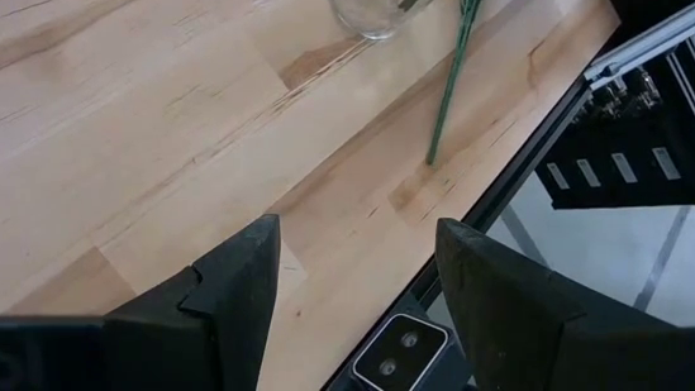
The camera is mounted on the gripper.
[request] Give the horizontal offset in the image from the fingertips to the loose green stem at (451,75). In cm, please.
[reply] 7.9 cm right
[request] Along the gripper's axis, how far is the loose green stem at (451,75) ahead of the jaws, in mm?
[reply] About 205 mm
